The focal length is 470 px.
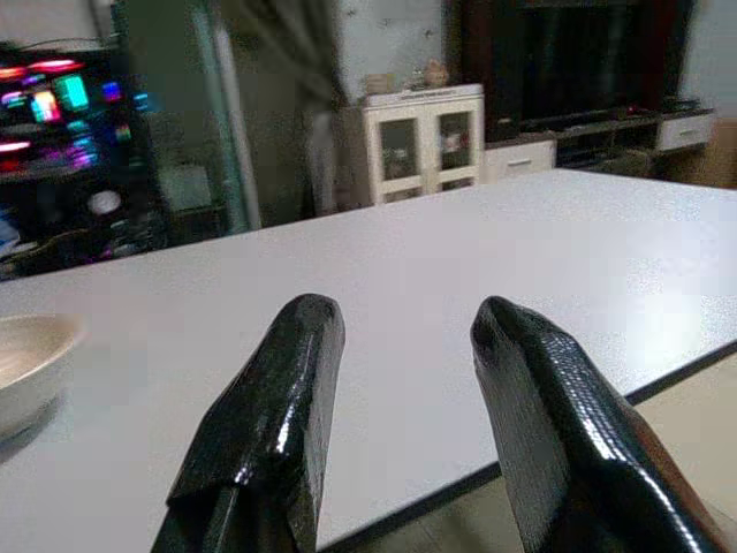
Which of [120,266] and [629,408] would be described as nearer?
[629,408]

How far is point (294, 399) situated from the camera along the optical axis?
6.5 centimetres

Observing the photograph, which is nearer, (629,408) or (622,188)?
(629,408)

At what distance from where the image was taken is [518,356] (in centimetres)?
7.6

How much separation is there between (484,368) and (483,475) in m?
0.207

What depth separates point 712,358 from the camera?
0.371 meters

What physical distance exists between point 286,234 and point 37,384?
52.8cm

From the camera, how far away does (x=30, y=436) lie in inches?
13.90

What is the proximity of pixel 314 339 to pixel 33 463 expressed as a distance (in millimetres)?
354

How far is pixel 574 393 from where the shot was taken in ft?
0.214

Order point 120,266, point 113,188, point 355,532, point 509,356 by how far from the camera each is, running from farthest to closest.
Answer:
point 113,188 > point 120,266 > point 355,532 > point 509,356

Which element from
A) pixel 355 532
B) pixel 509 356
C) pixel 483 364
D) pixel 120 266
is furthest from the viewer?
pixel 120 266

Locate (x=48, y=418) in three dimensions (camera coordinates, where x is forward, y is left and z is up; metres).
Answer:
(0.370, 0.256, -0.113)

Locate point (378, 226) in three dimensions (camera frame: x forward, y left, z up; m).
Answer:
(0.838, -0.011, 0.090)

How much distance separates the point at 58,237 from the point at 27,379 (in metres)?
0.781

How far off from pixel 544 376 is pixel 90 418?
15.60 inches

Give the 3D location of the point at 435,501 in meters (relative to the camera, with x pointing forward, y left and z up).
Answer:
(0.261, -0.036, -0.126)

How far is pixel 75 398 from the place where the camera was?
392mm

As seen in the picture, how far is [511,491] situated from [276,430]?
4.7 centimetres

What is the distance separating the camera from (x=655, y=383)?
34.3cm

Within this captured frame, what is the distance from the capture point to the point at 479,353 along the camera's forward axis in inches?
4.07

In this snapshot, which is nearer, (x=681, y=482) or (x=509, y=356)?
(x=681, y=482)

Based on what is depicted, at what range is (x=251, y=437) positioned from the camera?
6.1 centimetres
